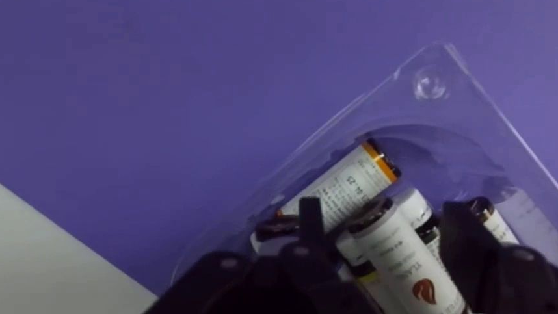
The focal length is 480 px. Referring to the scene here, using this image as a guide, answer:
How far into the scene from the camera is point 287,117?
0.793 ft

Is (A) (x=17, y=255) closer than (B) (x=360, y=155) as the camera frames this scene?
No

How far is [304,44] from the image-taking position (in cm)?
23.7

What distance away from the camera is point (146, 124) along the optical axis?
9.83 inches

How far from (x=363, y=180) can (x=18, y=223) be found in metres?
0.188

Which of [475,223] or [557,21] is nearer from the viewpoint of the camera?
[475,223]

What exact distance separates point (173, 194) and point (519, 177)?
0.177 meters

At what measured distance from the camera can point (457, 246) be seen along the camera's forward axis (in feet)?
0.500

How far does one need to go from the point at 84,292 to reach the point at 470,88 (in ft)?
0.754

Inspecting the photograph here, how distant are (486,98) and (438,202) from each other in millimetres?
56

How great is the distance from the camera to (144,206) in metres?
0.255

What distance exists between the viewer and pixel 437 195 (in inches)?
9.36

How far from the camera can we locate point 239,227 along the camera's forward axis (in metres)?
0.251

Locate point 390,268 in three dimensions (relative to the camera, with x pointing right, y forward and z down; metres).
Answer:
(0.045, 0.190, 0.045)

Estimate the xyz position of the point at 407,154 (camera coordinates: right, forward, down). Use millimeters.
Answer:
(65, 237, -1)

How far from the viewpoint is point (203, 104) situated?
0.245 m

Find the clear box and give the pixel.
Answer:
(529, 154)

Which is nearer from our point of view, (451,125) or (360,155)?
(360,155)
